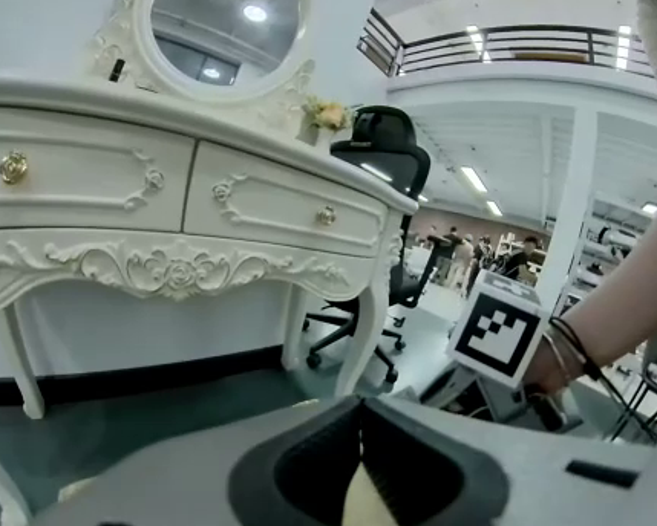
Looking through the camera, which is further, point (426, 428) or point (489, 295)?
point (489, 295)

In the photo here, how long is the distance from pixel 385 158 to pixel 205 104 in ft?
1.959

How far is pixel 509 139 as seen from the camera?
2.558m

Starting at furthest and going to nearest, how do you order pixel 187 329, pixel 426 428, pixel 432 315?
1. pixel 432 315
2. pixel 187 329
3. pixel 426 428

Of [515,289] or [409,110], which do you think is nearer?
[515,289]

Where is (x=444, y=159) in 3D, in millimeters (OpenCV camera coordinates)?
(2202, -2072, 3988)

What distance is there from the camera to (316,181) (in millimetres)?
363

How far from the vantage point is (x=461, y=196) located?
455.4 cm

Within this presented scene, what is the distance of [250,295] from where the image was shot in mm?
831

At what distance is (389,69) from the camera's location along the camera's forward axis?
2.882 metres

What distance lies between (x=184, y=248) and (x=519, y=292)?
368mm

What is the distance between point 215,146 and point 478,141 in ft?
13.712

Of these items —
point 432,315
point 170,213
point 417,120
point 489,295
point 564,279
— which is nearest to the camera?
point 489,295

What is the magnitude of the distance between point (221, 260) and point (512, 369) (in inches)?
13.83

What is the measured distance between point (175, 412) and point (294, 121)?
1006mm

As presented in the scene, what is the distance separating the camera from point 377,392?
2.982 ft

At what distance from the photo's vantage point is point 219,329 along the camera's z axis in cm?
78.4

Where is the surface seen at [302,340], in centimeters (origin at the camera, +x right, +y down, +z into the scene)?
(-14.7, 41.5, 121.5)

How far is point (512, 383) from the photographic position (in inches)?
4.85

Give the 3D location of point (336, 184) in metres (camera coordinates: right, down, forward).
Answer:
(0.011, -0.133, 0.384)

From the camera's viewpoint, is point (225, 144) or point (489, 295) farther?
point (225, 144)

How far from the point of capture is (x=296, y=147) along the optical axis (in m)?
0.315

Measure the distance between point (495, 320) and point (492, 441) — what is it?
0.112 meters
